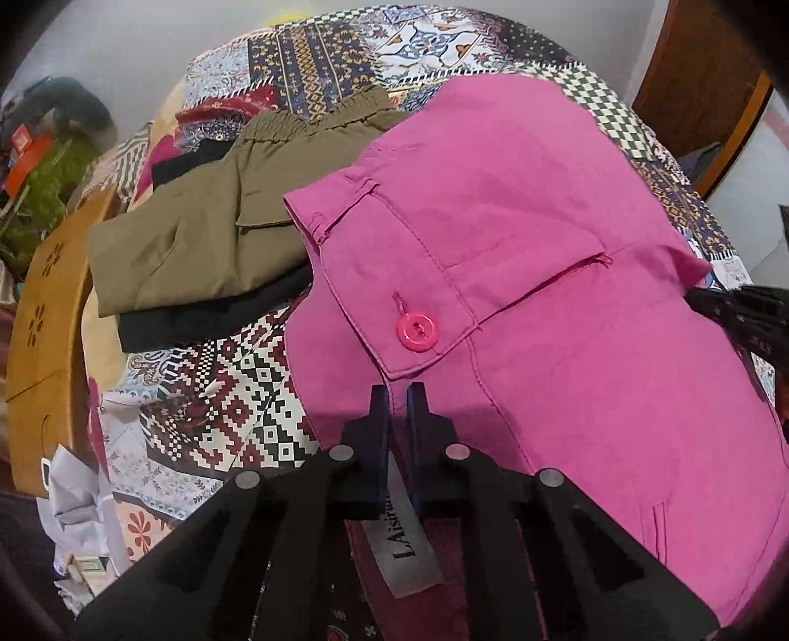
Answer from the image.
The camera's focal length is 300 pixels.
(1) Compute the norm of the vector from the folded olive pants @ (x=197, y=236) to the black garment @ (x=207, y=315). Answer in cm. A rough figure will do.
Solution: Estimated: 7 centimetres.
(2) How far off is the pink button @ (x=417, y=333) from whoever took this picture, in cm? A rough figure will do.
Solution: Depth: 11 centimetres.
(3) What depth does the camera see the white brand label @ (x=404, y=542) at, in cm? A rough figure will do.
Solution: It's about 9 centimetres away.
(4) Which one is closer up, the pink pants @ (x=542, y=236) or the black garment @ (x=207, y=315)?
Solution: The pink pants is nearer.
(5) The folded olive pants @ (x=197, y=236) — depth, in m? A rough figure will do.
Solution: Estimated at 0.21 metres.
